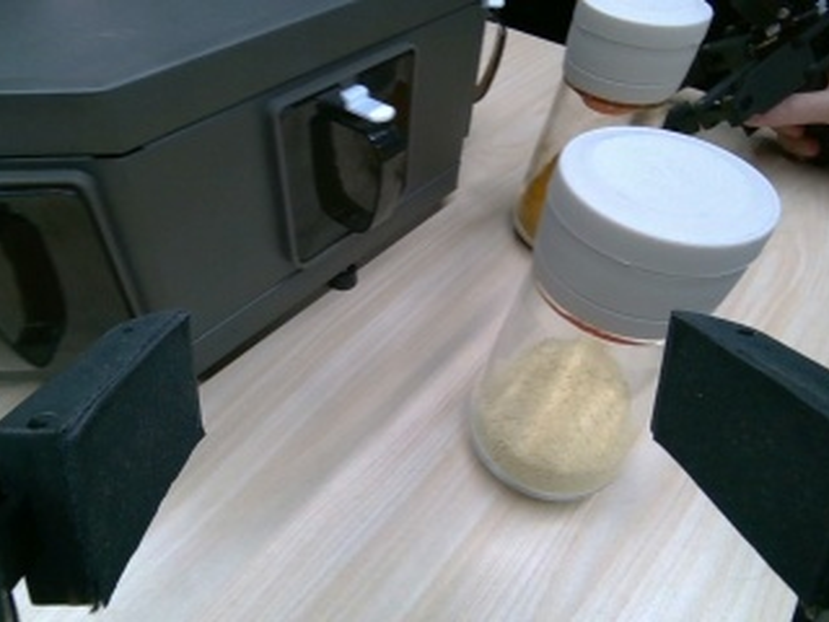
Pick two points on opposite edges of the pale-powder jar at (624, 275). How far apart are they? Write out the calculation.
True span ≈ 10.9 cm
Edge pixels: (518, 489), (693, 139)
Span in pixels = √((693 − 518)² + (489 − 139)²) = 391 px
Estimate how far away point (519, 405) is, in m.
0.162
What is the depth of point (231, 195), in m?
0.169
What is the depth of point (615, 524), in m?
0.173
